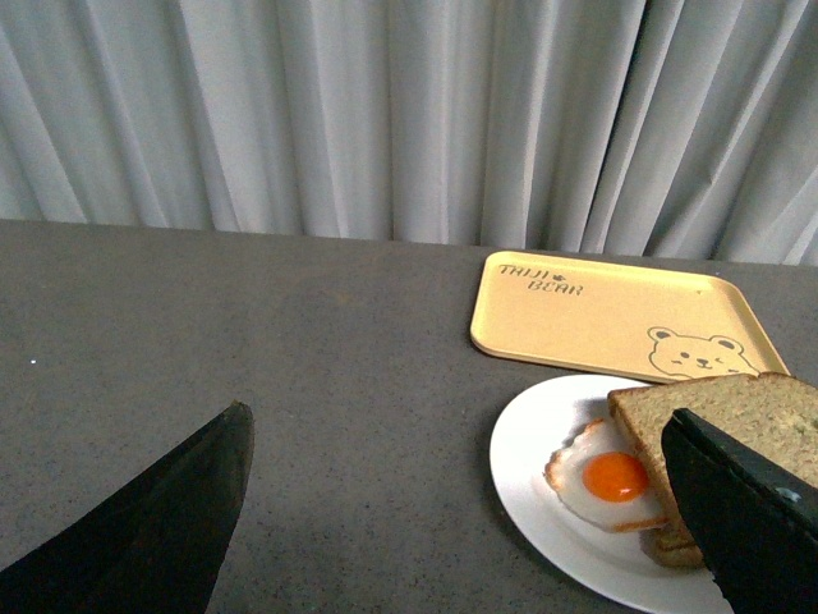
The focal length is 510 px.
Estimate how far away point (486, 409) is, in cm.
45.1
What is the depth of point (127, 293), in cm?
62.4
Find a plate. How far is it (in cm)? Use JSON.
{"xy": [543, 418], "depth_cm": 41.8}
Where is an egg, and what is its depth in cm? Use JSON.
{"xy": [594, 473], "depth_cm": 36.6}
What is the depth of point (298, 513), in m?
0.358
